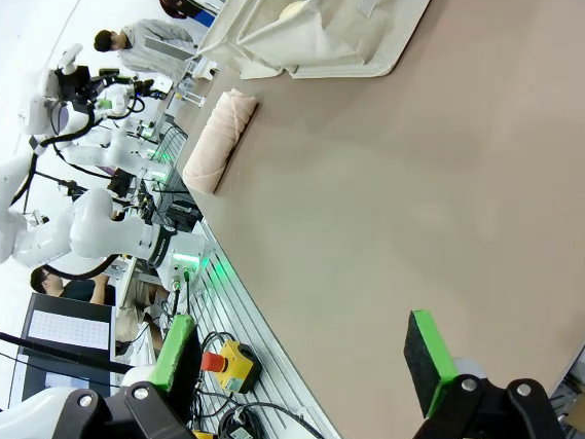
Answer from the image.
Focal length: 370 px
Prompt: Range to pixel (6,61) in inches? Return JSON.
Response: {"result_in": 135.3}

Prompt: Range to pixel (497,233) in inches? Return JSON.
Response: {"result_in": 9.2}

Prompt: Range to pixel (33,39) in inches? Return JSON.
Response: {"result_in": 140.1}

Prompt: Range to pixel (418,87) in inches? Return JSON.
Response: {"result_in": 13.8}

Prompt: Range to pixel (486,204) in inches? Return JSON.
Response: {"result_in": 9.8}

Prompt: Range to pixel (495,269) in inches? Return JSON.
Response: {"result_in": 8.9}

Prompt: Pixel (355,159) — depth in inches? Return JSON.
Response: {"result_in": 15.8}

